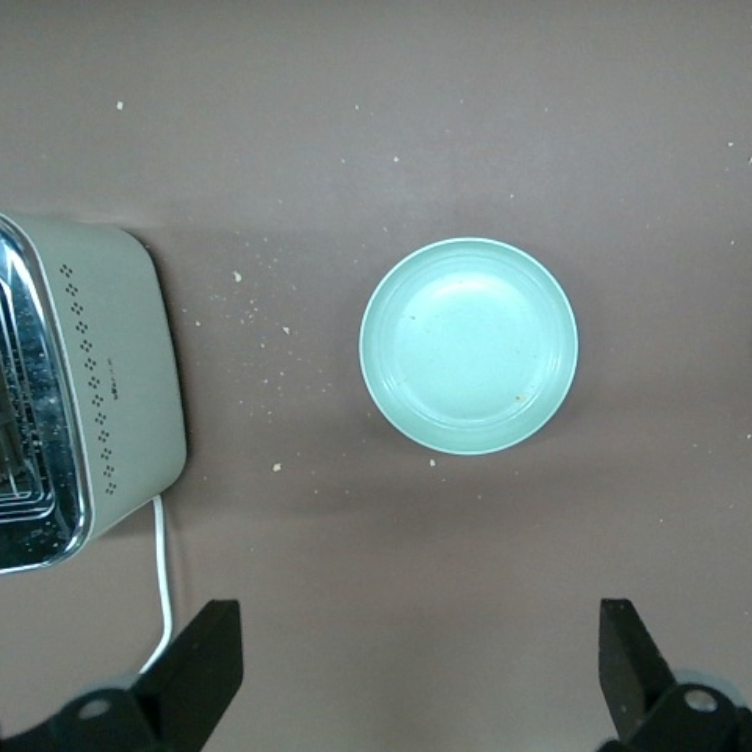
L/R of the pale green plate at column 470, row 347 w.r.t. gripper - Right.
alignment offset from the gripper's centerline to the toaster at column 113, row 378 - Left 25.0cm, then up 4.0cm.
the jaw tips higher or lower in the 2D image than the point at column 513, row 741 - Higher.
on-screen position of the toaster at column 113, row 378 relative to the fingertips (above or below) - Above.
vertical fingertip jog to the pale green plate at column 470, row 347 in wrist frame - Up 6.0cm.
